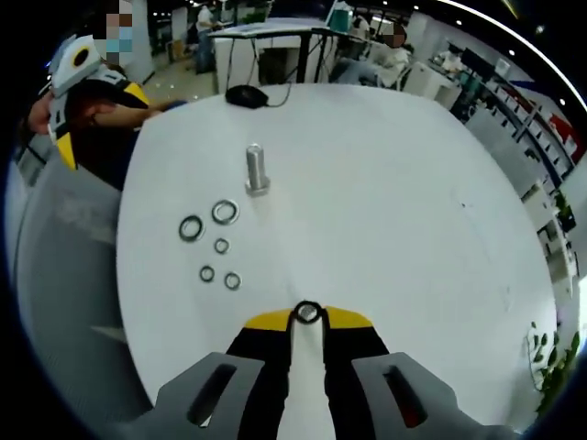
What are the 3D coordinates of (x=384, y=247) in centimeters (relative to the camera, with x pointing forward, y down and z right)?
(23.0, 3.0, 10.6)

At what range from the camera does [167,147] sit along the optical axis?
0.280m

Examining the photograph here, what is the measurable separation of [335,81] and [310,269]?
2009 mm

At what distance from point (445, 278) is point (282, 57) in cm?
245.9

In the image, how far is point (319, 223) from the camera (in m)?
0.236

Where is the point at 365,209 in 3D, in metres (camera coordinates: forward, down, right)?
(0.255, -0.019, 0.088)

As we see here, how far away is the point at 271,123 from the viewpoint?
1.083 ft

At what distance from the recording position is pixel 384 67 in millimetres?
1303

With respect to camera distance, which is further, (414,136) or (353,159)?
(414,136)

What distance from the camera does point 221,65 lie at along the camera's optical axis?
141.6 cm

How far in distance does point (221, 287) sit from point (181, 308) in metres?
0.055

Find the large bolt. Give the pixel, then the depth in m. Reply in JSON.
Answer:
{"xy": [255, 169], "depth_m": 0.211}

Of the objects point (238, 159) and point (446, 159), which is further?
point (446, 159)

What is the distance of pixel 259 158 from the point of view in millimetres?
197

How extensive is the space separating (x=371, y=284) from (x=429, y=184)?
0.238 m

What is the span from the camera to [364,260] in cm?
21.8

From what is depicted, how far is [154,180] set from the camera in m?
0.241

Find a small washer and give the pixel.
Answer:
(307, 313)

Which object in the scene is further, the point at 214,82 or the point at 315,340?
the point at 214,82
